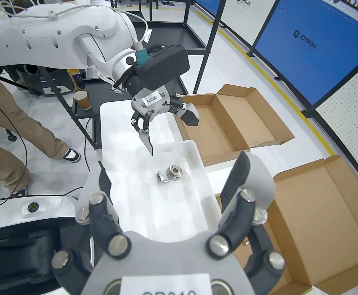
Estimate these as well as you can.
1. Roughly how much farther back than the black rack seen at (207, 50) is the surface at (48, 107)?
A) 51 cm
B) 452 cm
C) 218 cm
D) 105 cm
A
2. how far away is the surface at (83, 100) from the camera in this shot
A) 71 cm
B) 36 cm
A
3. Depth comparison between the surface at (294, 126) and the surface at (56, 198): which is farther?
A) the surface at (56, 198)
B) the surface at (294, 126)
B
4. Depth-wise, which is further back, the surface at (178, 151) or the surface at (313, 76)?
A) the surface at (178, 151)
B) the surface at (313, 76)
B
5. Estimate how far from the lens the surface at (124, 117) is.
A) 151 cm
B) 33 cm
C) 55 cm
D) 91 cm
C
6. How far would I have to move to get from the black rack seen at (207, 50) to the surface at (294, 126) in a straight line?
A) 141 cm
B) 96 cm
A
